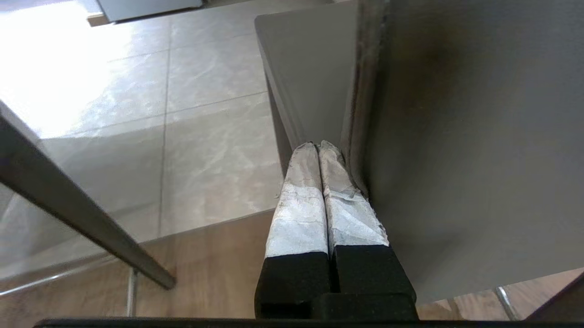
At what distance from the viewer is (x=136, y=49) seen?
1.424 meters

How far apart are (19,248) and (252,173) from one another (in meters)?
0.654

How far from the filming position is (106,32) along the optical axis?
1544 millimetres

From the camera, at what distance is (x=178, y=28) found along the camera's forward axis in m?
1.550

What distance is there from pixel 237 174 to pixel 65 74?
1.034m

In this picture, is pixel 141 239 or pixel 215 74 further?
pixel 215 74

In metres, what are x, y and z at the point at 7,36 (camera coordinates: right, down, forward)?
(-1.512, -0.701, 1.524)

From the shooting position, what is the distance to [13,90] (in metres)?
1.220

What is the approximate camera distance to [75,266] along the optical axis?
0.742 meters

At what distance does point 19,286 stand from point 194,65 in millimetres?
991

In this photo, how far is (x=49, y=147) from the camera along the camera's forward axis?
3.329 ft

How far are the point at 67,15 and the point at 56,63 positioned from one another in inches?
21.26

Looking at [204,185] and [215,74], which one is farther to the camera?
[215,74]

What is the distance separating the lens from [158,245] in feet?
2.544

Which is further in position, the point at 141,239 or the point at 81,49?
the point at 81,49

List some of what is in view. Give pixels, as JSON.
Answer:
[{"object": "seat", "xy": [310, 69]}]

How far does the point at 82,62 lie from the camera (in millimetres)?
1359

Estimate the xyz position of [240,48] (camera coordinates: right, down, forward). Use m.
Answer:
(-0.259, -0.582, 1.403)
